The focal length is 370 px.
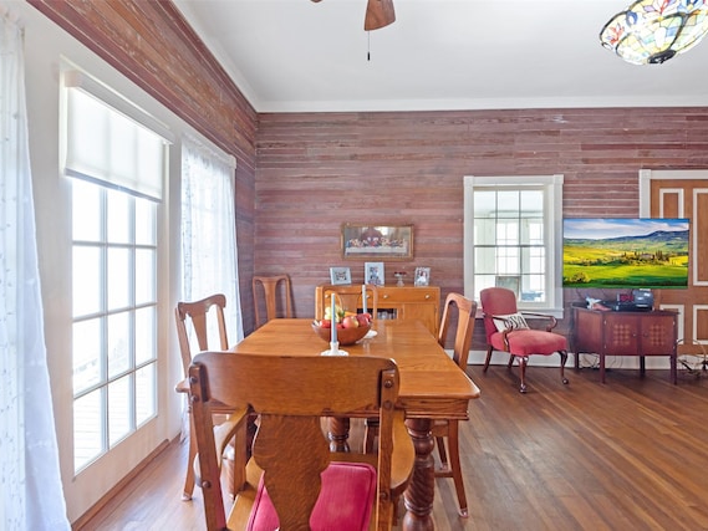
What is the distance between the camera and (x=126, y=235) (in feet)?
6.99

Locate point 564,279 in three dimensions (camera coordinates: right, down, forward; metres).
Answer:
(2.34, 0.15, 4.14)

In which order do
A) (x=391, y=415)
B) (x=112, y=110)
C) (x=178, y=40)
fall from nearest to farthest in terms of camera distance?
(x=391, y=415)
(x=112, y=110)
(x=178, y=40)

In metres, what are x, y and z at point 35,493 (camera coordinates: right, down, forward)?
(-1.20, 0.86, 1.41)

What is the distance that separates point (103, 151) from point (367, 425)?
6.08 feet

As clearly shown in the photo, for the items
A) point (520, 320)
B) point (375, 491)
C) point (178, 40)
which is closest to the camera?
point (375, 491)

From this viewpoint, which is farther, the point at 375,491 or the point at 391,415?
the point at 375,491

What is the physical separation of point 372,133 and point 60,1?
320cm

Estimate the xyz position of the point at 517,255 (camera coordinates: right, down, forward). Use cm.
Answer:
(196, -12, 447)

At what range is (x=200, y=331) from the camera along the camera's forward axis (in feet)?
6.13

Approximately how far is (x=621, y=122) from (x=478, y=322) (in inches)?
110

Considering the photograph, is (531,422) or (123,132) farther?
(531,422)

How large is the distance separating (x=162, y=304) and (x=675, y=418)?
3.88 metres

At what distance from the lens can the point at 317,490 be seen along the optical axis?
2.59 ft

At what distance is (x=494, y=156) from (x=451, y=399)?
3.83 meters

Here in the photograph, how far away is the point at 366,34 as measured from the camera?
301 centimetres

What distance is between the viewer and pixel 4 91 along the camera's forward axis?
1288mm

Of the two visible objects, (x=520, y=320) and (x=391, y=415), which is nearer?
(x=391, y=415)

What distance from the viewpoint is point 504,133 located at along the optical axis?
4.32m

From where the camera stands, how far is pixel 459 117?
4334 mm

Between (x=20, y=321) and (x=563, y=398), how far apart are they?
3751mm

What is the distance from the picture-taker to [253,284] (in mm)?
4362

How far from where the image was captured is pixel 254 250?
4475 millimetres
